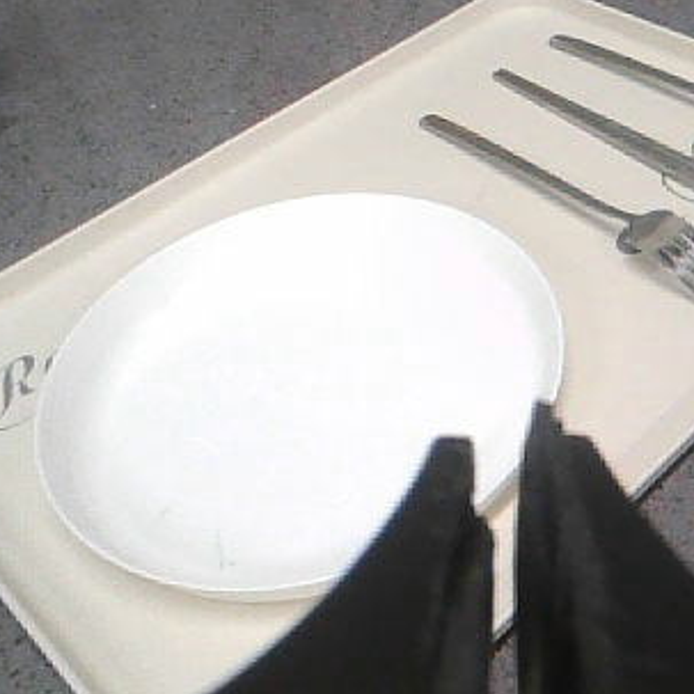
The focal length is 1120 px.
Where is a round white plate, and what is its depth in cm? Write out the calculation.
Position in the image: (246, 406)
Endpoints: (61, 514), (535, 264)
Apparent size = sqrt((535 - 61)^2 + (514 - 264)^2) = 536 px
Actual size ≈ 18.4 cm
Depth = focal length * actual size / apparent size = 1120 * 18.4 / 536 = 38.4 cm
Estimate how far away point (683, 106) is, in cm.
51.8
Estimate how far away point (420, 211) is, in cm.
46.3
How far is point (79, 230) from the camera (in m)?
0.478
